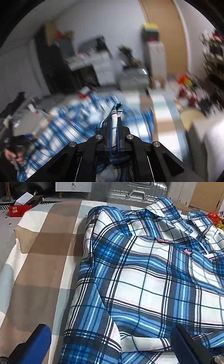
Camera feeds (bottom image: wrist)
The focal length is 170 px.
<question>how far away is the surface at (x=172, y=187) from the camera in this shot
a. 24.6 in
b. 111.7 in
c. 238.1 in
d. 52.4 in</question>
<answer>d</answer>
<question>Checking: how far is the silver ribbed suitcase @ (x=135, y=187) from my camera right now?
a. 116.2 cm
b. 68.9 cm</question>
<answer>a</answer>
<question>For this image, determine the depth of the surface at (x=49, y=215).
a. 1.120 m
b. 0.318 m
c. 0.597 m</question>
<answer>b</answer>
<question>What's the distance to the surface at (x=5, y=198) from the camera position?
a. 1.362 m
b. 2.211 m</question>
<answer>a</answer>
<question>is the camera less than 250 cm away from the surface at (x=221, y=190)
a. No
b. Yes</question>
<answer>b</answer>
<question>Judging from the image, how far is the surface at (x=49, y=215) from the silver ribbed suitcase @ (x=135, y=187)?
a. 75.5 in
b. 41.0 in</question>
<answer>b</answer>
